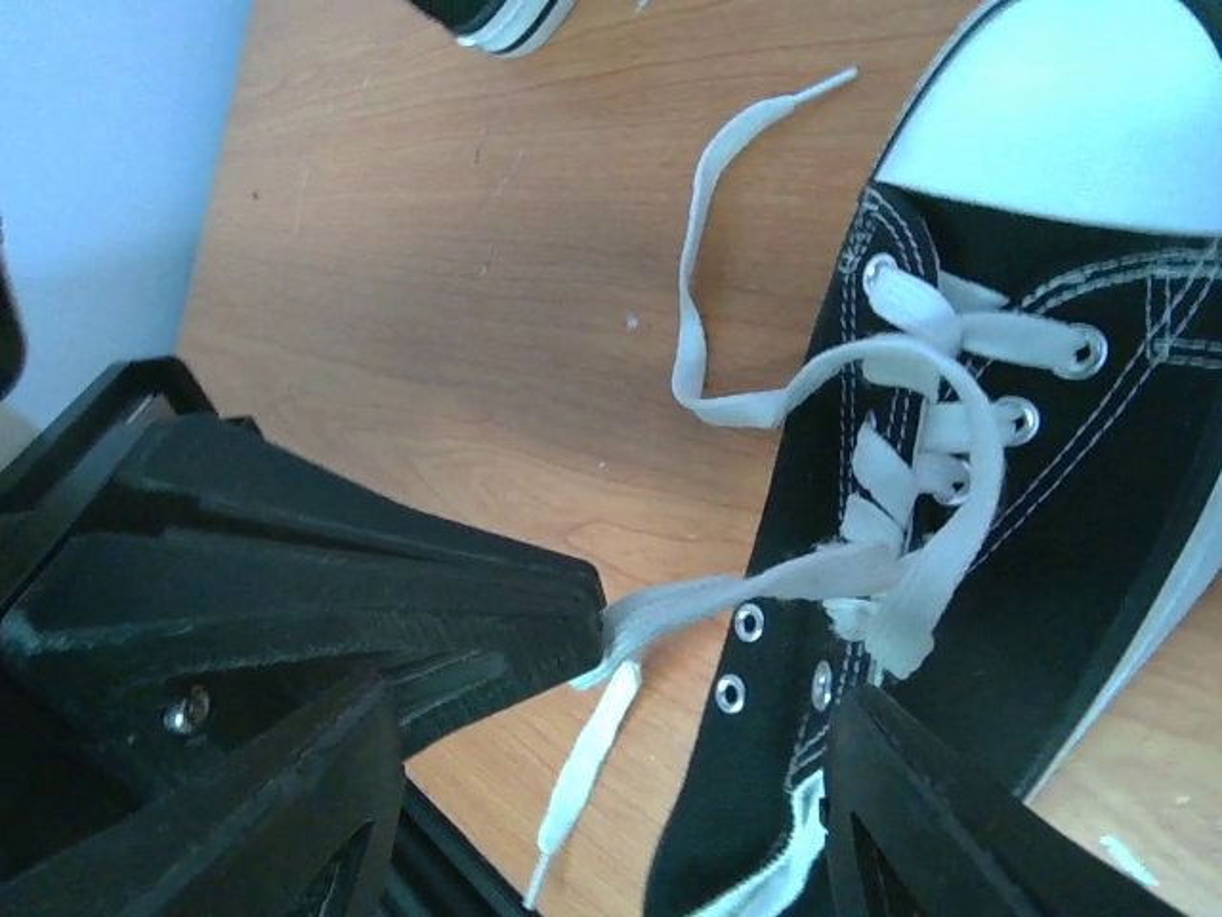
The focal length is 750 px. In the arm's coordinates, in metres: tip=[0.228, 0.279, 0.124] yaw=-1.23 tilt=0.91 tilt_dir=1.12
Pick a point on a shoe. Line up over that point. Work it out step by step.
Shoe: pixel (1075, 342)
Where the gripper would land: (844, 675)
Error right in the image ≈ 0.039 m
Error up in the image ≈ 0.060 m
Image right, in the arm's axes = (cos(yaw), sin(yaw)) = (cos(-1.23), sin(-1.23)) = (0.334, -0.942)
Image up, in the arm's axes = (-sin(yaw), cos(yaw)) = (0.942, 0.334)
Move = error right × image right + error up × image up = 0.039 × (0.334, -0.942) + 0.060 × (0.942, 0.334) = (0.070, -0.017) m
Target = tip + move = (0.228, 0.279) + (0.070, -0.017) = (0.298, 0.262) m
Distance to move = √(0.070² + (-0.017)²) = 0.072 m
Lined up before moving (within 0.02 m)? 0.072 ≥ 0.02, so no
